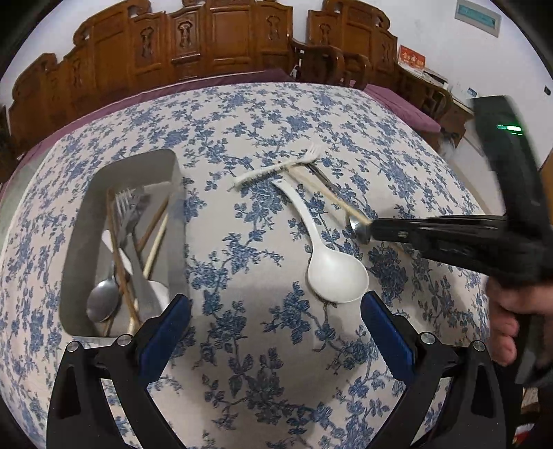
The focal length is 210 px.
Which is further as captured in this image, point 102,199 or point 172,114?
point 172,114

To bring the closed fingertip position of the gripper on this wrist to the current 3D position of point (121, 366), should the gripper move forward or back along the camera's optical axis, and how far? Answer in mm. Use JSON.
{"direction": "back", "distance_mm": 82}

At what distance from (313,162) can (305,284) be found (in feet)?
0.615

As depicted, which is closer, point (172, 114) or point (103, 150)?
point (103, 150)

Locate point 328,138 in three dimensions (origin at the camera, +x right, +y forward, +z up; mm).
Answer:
(94, 345, 173)

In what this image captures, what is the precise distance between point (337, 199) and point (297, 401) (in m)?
0.228

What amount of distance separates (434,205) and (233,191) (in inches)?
12.64

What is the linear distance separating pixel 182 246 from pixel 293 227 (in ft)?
0.388

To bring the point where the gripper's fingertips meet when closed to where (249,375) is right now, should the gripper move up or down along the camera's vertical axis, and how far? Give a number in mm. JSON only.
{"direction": "down", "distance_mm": 82}

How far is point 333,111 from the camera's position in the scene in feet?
1.394

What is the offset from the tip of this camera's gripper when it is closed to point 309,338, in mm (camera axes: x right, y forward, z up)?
(29, 38, -55)

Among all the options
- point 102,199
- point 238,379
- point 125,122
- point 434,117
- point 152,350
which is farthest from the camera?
point 434,117

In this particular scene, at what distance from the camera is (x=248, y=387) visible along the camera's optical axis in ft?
0.463

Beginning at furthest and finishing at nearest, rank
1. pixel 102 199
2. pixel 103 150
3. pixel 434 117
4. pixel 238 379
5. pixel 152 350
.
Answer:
pixel 434 117, pixel 103 150, pixel 102 199, pixel 238 379, pixel 152 350

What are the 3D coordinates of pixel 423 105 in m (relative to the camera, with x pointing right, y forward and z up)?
(0.936, 0.915, 0.825)

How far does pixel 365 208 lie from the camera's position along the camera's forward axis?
25.8 centimetres

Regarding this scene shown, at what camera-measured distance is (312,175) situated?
0.928ft

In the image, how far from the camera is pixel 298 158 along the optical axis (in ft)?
0.992

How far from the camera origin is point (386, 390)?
0.458 feet

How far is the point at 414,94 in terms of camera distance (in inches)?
37.39

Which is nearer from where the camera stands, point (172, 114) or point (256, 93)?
point (172, 114)

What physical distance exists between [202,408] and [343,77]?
1049mm

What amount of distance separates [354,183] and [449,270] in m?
0.186

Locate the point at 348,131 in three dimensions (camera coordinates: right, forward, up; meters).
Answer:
(0.145, 0.374, 0.209)

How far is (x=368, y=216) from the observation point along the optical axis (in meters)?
0.251

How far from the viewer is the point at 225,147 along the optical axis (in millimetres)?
304

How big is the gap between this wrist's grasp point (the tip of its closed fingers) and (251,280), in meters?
0.069
